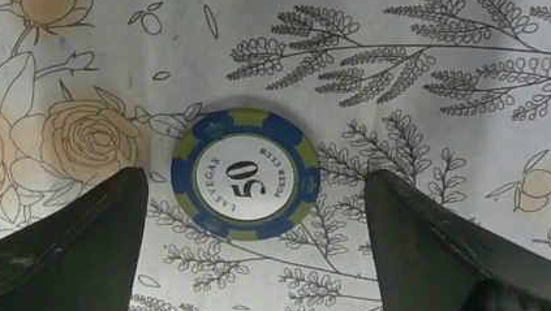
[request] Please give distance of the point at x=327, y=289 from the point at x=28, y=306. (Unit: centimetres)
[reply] Estimated: 10.8 centimetres.
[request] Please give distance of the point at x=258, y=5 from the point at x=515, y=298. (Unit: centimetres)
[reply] Estimated: 8.8 centimetres.
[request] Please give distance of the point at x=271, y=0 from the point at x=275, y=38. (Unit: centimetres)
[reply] Estimated: 0.9 centimetres.
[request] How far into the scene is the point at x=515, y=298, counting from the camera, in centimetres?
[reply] I'd estimate 6.9 centimetres.
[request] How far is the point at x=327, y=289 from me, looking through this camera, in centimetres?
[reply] It's about 17.2 centimetres away.
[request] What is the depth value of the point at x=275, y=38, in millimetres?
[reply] Roughly 135 millimetres from the viewpoint.
